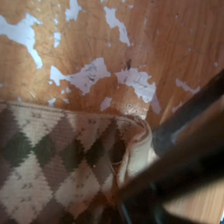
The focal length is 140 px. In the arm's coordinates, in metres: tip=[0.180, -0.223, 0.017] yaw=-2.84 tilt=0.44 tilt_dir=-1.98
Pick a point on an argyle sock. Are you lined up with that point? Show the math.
Argyle sock: pixel (37, 161)
Spot straight below the gripper: (127, 197)
Error right in the picture ≈ -0.050 m
Error up in the picture ≈ 0.031 m
Picture right, in the arm's axes = (cos(yaw), sin(yaw)) = (cos(-2.84), sin(-2.84)) = (-0.955, -0.297)
Picture up, in the arm's axes = (-sin(yaw), cos(yaw)) = (0.297, -0.955)
Move = error right · picture right + error up · picture up = -0.050 · (-0.955, -0.297) + 0.031 · (0.297, -0.955) = (0.057, -0.015) m
New position = tip + move = (0.180, -0.223) + (0.057, -0.015) = (0.237, -0.238) m
Distance to move = √(0.057² + (-0.015)²) = 0.059 m
Lined up (within 0.02 m)? 0.059 ≥ 0.02, so no
